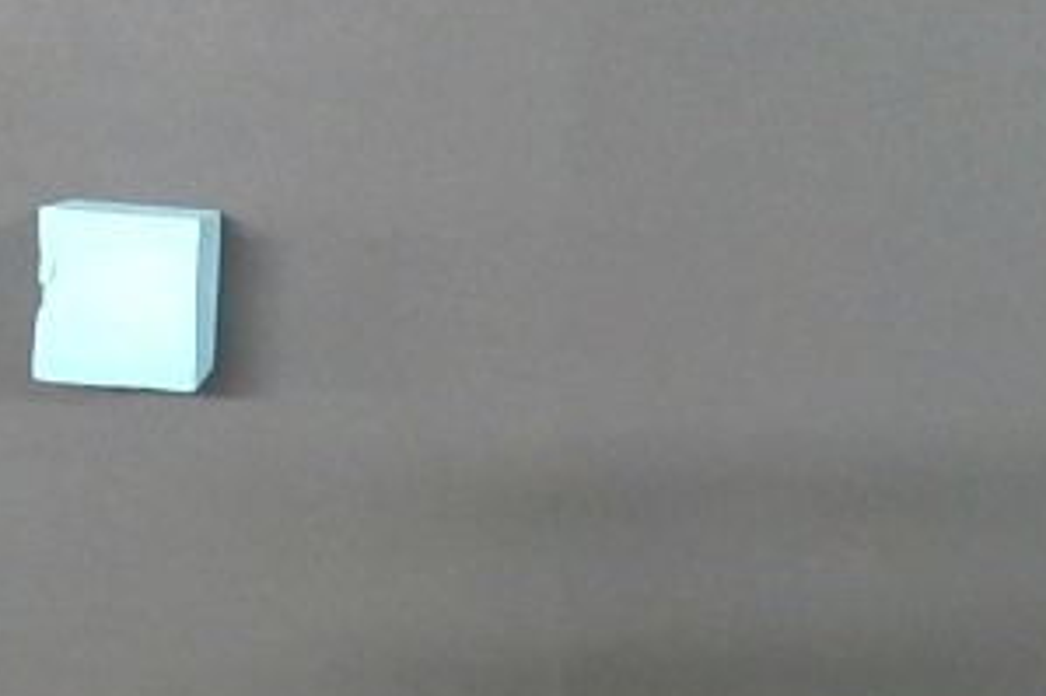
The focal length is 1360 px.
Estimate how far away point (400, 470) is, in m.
0.56
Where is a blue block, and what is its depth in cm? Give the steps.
Position in the image: (127, 271)
Opposite edges: (122, 384), (131, 203)
Apparent size = sqrt((131 - 122)^2 + (384 - 203)^2) = 181 px
Real size: about 6.4 cm
Depth = focal length * real size / apparent size = 1360 * 6.4 / 181 = 48.1 cm
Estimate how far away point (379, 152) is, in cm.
52.4
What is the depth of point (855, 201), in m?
0.53
